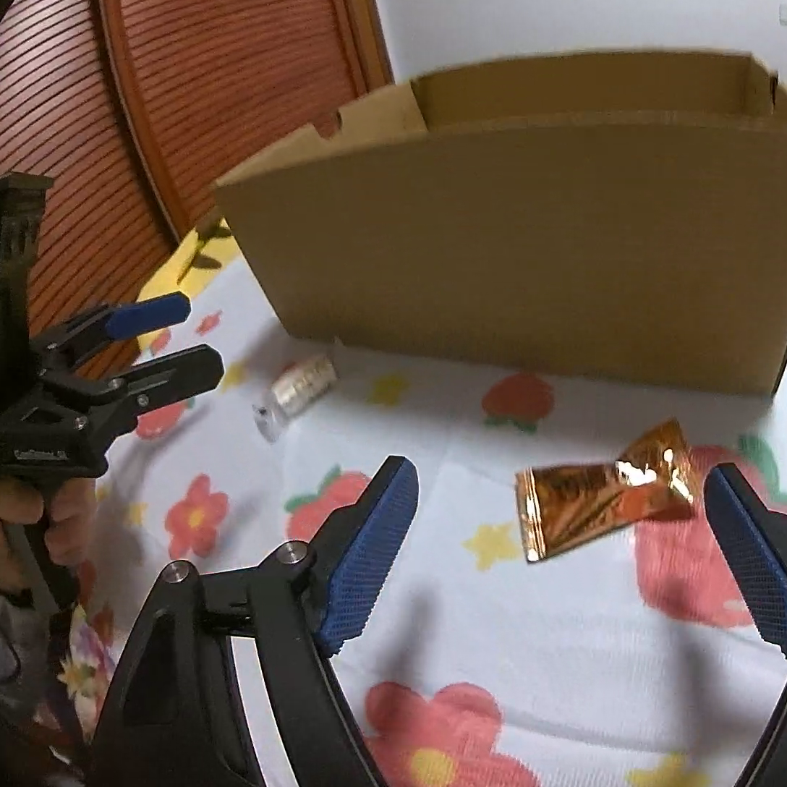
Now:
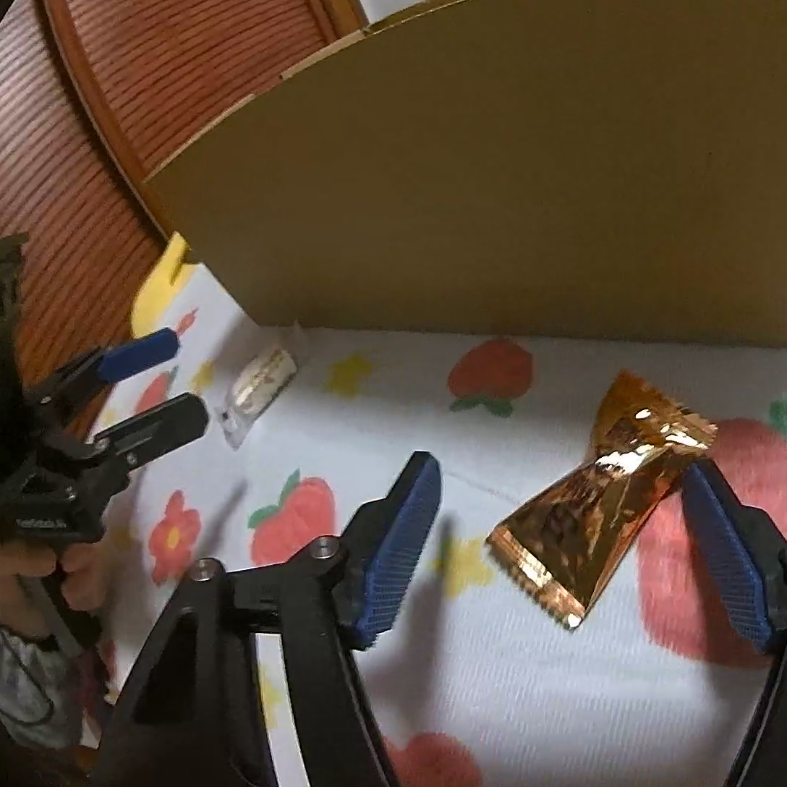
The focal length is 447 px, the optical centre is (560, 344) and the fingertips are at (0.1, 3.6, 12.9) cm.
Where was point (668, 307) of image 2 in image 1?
[662, 358]
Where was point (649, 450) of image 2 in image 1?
[650, 467]
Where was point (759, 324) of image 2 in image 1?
[730, 377]
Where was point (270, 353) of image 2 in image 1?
[313, 362]
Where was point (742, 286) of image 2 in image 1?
[720, 346]
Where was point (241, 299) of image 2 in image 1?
[281, 312]
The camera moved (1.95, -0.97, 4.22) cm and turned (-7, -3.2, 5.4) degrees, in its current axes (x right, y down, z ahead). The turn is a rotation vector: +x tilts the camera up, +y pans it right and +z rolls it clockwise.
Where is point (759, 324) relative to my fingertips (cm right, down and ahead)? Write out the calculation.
Match in image 1: (730, 377)
Lens distortion: too large to triangulate
Depth by eye ≈ 13.6 cm
Right of the camera ≈ 6.5 cm
Down from the camera ≈ -0.7 cm
Offset = (right, down, depth) − fingertips = (6.5, -0.7, 13.6) − (0.1, 3.6, 12.9) = (6.4, -4.3, 0.7) cm
Between the fingers? no
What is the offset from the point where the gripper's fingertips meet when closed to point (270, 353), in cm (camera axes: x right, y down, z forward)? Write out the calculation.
Match in image 1: (313, 362)
Lens distortion: too large to triangulate
Depth by eye ≈ 19.0 cm
Right of the camera ≈ -14.6 cm
Down from the camera ≈ 0.4 cm
Offset = (right, down, depth) − fingertips = (-14.6, 0.4, 19.0) − (0.1, 3.6, 12.9) = (-14.7, -3.2, 6.1) cm
Between the fingers? no
